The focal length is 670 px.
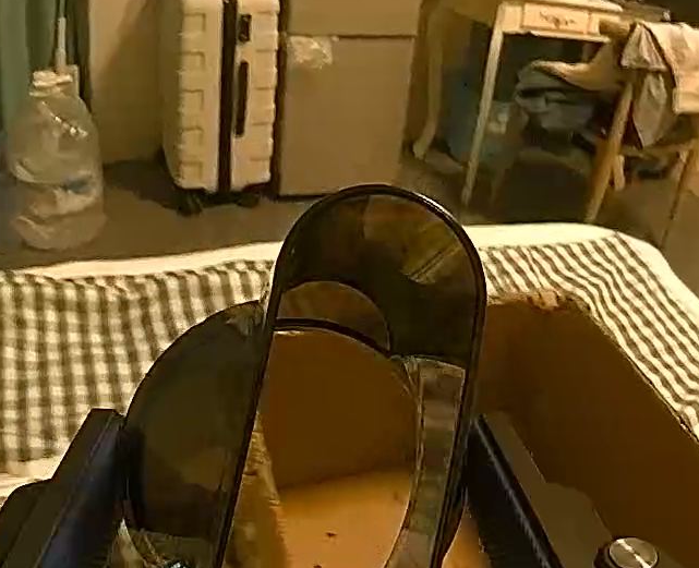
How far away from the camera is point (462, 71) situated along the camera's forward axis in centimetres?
211.2

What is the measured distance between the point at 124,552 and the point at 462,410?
355 mm

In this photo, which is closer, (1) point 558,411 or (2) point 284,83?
(1) point 558,411

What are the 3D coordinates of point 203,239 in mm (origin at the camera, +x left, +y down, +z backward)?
(394, -120, -1783)

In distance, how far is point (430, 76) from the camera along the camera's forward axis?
222.2cm

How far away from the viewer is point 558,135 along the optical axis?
1.744 meters

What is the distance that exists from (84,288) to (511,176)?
1.895 metres

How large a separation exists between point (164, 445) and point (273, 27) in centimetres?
170.5

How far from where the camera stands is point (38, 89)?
144.4 centimetres

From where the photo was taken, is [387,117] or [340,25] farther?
[387,117]

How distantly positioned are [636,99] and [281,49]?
942 mm

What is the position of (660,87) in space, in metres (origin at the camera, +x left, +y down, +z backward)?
(-0.783, -0.476, -1.499)

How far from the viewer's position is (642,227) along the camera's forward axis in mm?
2157

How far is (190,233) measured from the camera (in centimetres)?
178.6

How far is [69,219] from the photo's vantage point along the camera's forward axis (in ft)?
5.263

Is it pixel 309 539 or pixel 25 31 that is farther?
pixel 25 31

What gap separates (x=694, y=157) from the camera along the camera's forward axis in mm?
1806
